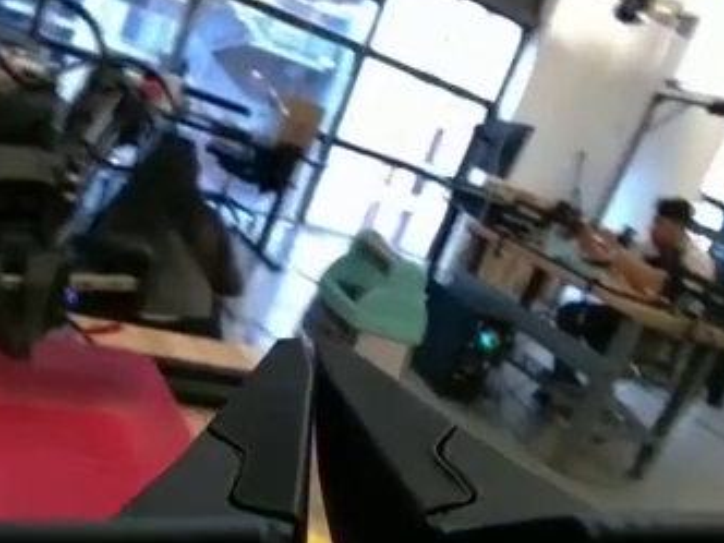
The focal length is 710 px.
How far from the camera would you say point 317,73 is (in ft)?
13.986

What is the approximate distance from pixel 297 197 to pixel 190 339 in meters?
3.596

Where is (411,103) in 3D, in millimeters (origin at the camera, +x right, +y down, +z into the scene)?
(291, -1055, 4539)

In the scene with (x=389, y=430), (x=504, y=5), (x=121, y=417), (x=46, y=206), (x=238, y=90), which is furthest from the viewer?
(x=504, y=5)

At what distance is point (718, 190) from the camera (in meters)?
4.728

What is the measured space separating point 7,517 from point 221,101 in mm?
3765

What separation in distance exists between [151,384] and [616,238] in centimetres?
352.7

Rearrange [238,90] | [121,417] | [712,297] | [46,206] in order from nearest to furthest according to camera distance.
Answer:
[46,206], [121,417], [712,297], [238,90]

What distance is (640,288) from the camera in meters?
3.522

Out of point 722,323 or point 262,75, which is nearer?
point 722,323

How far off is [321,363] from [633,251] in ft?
12.506

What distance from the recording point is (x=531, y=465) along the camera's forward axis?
341.0cm

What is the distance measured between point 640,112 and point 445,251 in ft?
4.720

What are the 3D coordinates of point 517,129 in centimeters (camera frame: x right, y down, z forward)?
(90.9, -84.8, 440.6)

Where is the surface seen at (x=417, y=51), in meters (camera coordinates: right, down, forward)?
(0.327, -1.358, 4.451)

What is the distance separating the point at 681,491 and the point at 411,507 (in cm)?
411.1

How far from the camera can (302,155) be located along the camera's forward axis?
414.7cm

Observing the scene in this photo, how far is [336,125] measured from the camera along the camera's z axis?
441.1 cm

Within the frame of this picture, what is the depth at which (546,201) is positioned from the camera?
4219 mm

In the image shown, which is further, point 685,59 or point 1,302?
point 685,59

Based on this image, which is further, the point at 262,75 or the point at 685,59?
the point at 685,59

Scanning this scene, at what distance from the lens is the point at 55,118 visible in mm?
491

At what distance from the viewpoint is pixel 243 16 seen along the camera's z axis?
3.948 metres
